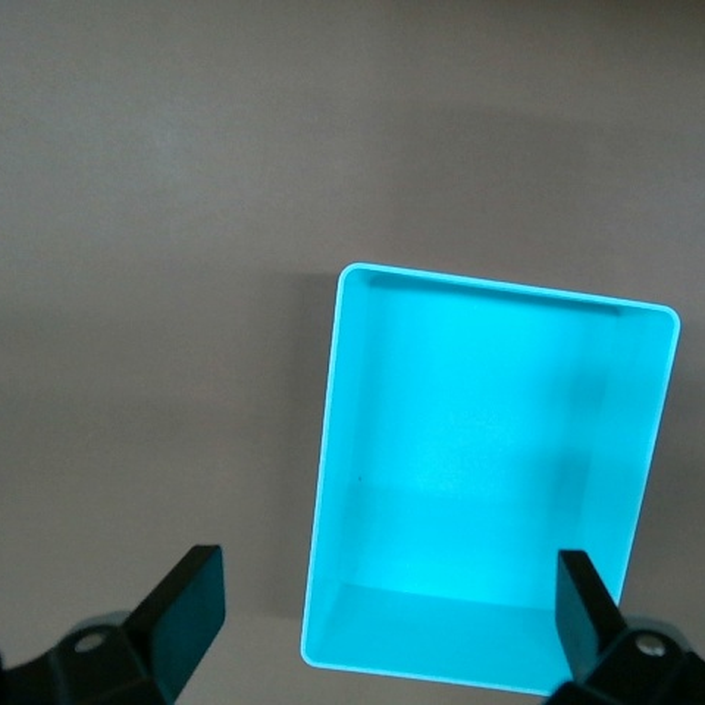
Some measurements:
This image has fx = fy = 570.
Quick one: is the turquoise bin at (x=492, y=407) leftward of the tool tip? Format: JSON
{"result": false}

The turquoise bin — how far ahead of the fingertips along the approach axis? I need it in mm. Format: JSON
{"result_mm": 331}

